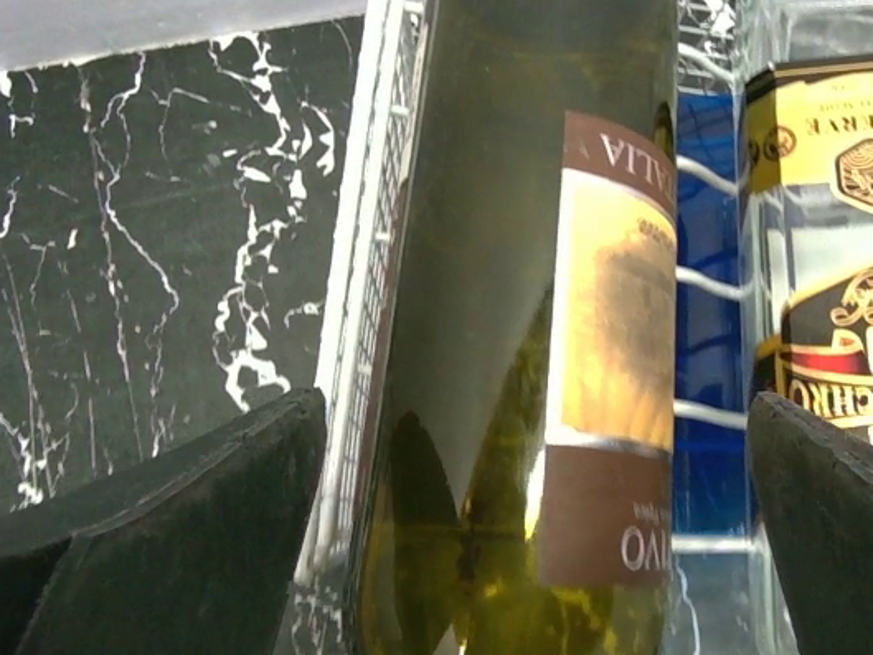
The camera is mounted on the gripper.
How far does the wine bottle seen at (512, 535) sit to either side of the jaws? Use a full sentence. I need to move sideways to line up with the wine bottle seen at (512, 535), and the move is 4mm to the left.
